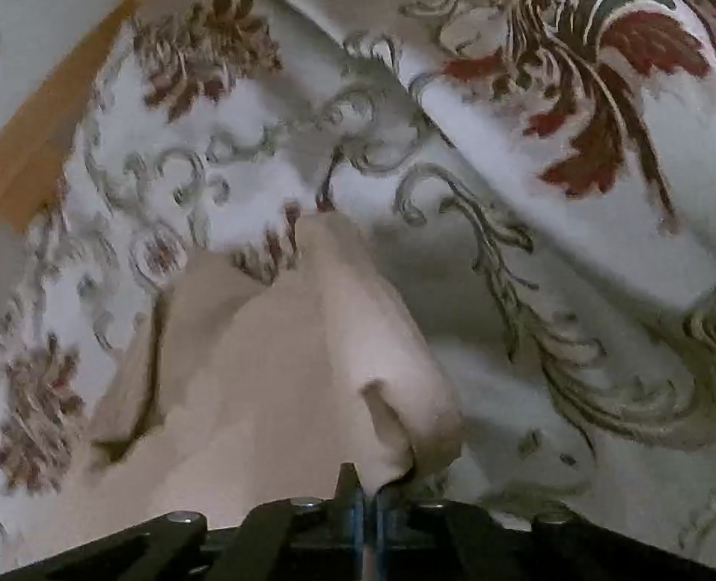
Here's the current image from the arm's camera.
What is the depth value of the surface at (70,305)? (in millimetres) I'd say 473 mm.
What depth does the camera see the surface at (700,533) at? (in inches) 5.5 in from the camera.
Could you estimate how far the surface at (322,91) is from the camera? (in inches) It's about 16.2 in away.
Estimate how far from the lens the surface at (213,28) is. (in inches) Close to 19.0 in.
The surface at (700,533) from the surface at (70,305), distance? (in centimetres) Roughly 50.6 cm.
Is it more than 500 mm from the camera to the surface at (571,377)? no
